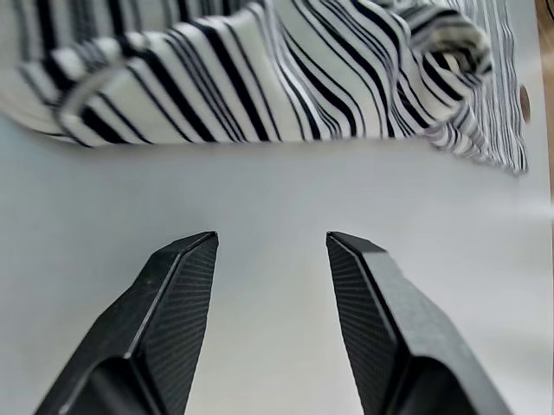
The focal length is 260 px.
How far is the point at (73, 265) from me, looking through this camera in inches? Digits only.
3.3
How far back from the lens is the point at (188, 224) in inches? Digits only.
3.9
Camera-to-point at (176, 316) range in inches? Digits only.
2.5
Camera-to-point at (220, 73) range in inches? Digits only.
3.4
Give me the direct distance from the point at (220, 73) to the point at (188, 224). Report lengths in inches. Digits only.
2.1
